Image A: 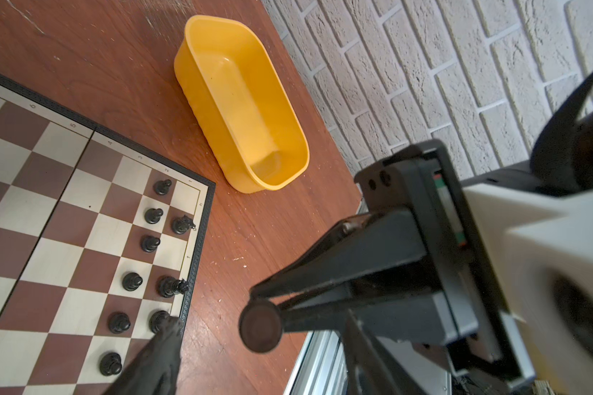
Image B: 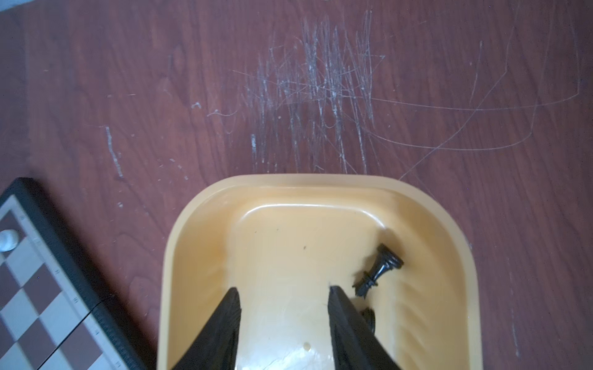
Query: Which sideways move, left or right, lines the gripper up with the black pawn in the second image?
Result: Right.
